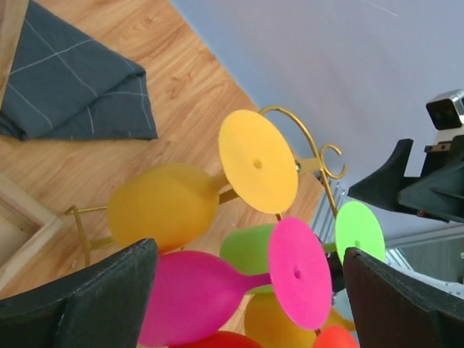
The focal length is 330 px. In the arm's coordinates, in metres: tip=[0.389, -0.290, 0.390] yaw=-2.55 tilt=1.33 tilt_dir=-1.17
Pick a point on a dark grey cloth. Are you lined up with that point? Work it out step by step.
Dark grey cloth: at (73, 89)
Where the gripper would land if lowered vertically: (64, 302)
Offset right in the picture ≈ -0.061 m (as if seen from straight overhead; perspective puts the point's pixel right of the landing spot)
Offset up in the picture ≈ 0.287 m
Picture right, in the arm's axes = (cos(yaw), sin(yaw)) = (cos(-2.55), sin(-2.55)) = (-0.830, -0.558)
Picture up, in the arm's axes = (-sin(yaw), cos(yaw)) = (0.558, -0.830)
Move = offset right · picture right + offset up · picture up = -0.061 · (-0.830, -0.558) + 0.287 · (0.558, -0.830) = (0.211, -0.204) m
Target = tip + move = (0.389, -0.290) + (0.211, -0.204) = (0.600, -0.494) m
Distance to move = √(0.211² + (-0.204)²) = 0.293 m
Lined up (within 0.02 m)? 0.293 ≥ 0.02, so no
